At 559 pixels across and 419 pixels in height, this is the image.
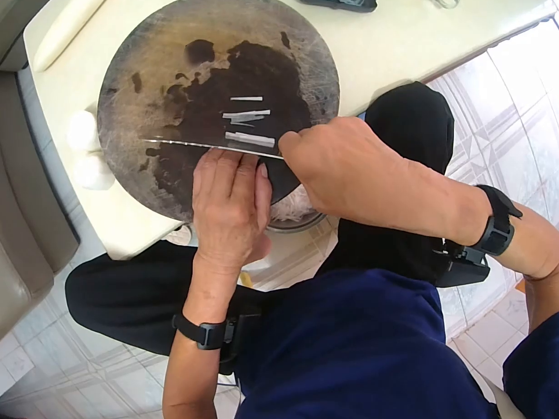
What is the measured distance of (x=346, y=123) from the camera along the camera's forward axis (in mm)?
207

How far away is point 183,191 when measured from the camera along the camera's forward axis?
0.32 m

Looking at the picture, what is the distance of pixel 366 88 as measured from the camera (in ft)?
1.10

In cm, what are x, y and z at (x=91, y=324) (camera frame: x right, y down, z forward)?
(-26.6, 16.4, 30.9)

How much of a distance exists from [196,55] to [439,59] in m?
0.35

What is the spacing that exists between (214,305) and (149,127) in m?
0.23

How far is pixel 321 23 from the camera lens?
1.078ft

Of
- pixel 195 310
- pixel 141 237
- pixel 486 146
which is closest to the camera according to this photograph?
pixel 195 310

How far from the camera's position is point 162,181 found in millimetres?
316

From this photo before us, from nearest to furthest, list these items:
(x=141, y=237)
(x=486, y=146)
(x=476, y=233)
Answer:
(x=476, y=233), (x=141, y=237), (x=486, y=146)

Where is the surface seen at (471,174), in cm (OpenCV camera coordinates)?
(68.2, -12.7, 82.0)

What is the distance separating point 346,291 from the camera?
1.183 ft

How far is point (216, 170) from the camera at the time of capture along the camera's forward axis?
269 mm

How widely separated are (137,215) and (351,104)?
331 millimetres

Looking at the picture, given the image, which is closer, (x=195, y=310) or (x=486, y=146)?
(x=195, y=310)

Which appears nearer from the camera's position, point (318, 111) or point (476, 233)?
point (476, 233)

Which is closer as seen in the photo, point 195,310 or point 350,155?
point 350,155

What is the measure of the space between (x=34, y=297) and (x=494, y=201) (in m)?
0.94

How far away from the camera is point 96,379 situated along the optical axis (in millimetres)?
974

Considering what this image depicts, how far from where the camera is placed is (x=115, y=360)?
0.94 m

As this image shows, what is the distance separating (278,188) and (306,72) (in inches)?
5.56

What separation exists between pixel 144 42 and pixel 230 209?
0.861 feet

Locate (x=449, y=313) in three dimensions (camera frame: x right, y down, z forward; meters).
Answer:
(0.673, 0.397, 0.898)
